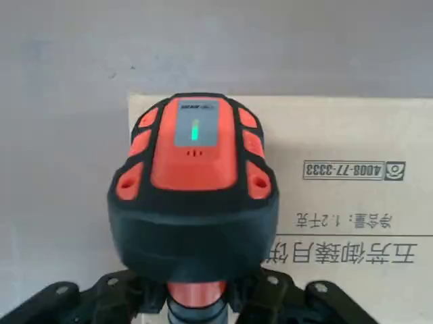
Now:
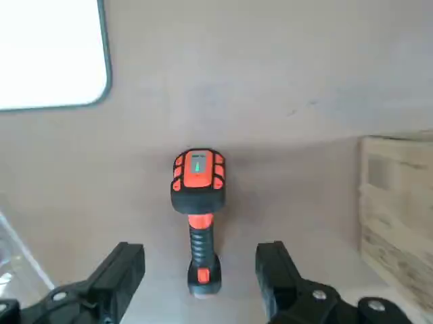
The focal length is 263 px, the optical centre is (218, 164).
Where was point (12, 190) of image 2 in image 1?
out of view
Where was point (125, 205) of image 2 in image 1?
out of view
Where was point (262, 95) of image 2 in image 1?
[85, 56]
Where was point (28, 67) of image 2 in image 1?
out of view
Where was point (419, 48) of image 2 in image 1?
[231, 25]
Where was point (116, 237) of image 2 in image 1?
out of view
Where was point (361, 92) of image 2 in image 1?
[178, 62]
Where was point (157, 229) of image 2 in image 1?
out of view
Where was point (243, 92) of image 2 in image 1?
[67, 51]
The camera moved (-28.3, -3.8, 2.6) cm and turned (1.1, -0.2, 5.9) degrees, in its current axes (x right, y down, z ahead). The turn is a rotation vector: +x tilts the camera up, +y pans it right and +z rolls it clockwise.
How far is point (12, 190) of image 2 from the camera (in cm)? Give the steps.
Same point in image 1: out of view, so can't triangulate
Depth ~ 40.1 cm
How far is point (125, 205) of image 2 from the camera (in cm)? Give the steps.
Same point in image 1: out of view, so can't triangulate
Depth ~ 40.6 cm
